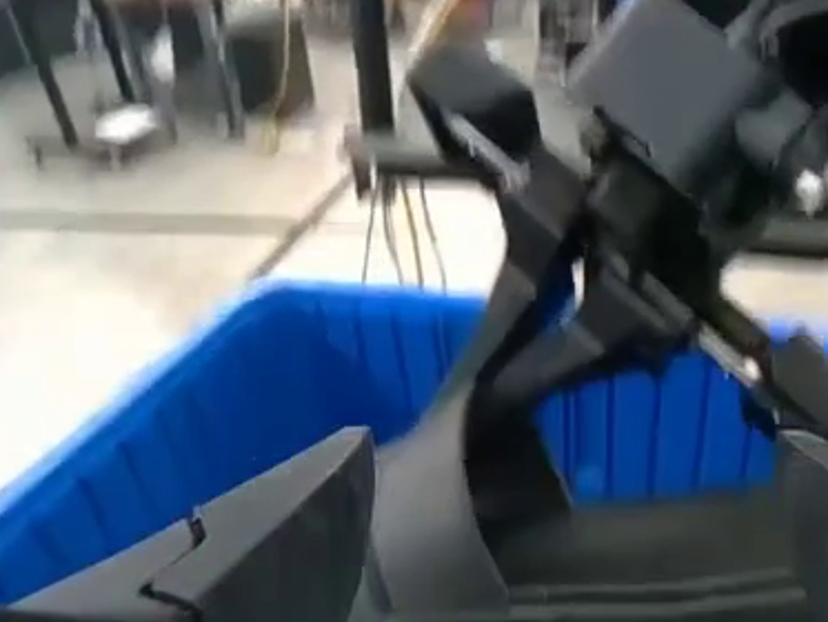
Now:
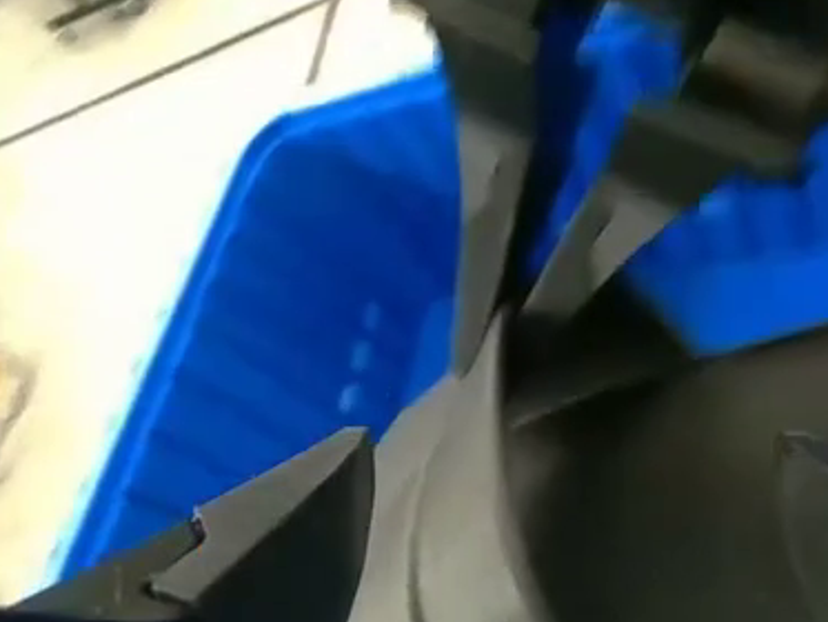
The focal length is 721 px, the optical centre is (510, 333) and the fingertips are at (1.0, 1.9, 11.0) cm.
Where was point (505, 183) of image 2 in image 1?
[513, 306]
